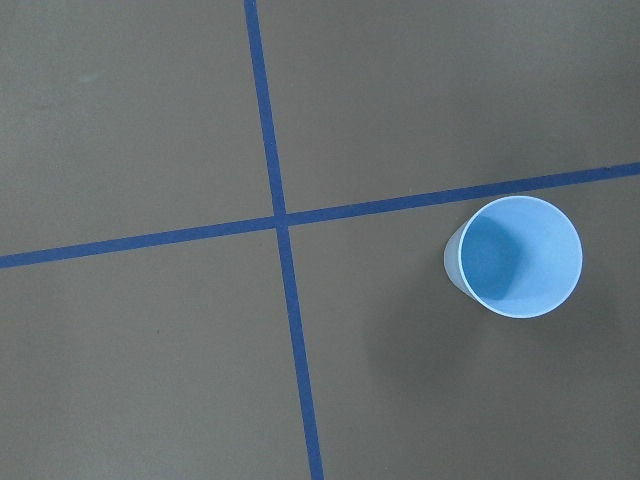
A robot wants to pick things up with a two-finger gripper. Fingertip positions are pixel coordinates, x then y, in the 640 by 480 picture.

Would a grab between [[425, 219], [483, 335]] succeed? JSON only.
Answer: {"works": false, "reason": "slips"}

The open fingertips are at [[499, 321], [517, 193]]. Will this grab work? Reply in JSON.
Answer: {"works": true}

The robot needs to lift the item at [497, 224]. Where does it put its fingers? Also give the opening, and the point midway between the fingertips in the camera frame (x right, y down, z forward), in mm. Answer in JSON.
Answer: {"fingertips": [[502, 191], [506, 321]], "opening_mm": 90, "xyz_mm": [127, 10, 321]}

